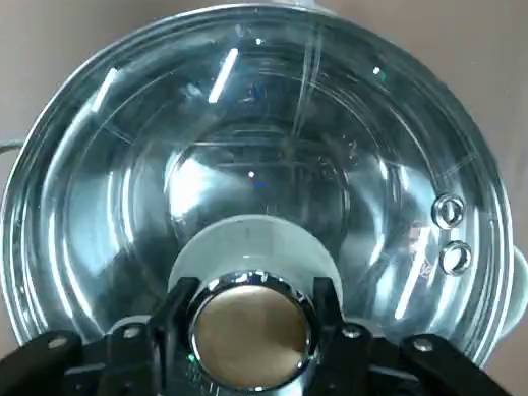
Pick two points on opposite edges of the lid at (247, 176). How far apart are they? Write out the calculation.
Real size ~ 23.9 cm
Opposite edges: (15, 165), (503, 189)
Size in the image = sqrt((503 - 15)**2 + (189 - 165)**2) = 489 px
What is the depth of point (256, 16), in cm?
19.3
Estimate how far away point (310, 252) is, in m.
0.16
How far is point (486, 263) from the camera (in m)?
0.20
